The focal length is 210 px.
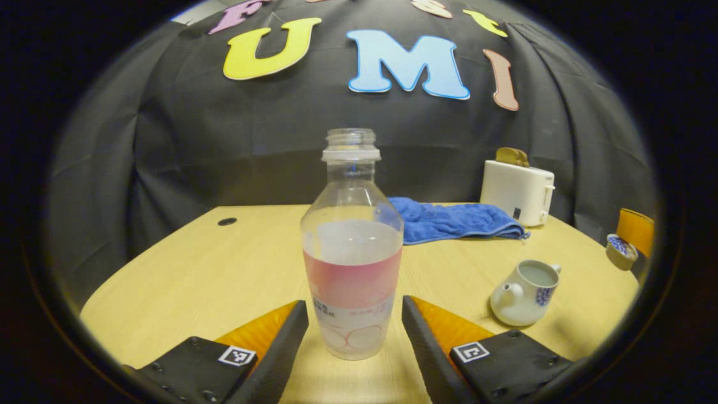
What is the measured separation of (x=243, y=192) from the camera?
1.901 feet

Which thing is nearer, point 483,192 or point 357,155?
point 357,155

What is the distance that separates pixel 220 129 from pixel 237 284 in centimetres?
54.3

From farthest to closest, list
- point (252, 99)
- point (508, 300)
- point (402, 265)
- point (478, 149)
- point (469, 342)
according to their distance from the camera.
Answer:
1. point (478, 149)
2. point (252, 99)
3. point (402, 265)
4. point (508, 300)
5. point (469, 342)

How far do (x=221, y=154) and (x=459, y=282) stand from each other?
718 mm

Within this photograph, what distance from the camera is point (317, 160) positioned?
22.35 inches

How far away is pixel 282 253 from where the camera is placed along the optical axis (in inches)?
13.90

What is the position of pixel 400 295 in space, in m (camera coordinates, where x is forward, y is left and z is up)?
(0.238, -0.057, -0.138)

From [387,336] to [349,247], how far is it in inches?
6.13

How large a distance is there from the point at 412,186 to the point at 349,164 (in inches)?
21.17

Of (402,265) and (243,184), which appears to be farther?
(243,184)

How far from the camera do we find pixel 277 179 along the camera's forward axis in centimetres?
57.7

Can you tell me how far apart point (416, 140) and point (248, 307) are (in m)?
0.599

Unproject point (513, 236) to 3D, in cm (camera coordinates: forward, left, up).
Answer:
(36.7, -35.8, -8.2)

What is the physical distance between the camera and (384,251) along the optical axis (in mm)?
105

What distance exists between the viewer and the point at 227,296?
21.9 centimetres

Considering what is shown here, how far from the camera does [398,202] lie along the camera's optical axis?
1.510 feet

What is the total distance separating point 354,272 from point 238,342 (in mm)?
81

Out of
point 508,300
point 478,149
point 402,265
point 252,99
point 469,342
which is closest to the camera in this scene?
point 469,342

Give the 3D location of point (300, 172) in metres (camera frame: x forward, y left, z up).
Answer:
(0.575, 0.170, 0.100)

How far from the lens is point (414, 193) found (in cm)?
61.8

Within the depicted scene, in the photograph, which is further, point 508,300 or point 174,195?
point 174,195

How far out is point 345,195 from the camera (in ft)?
0.345
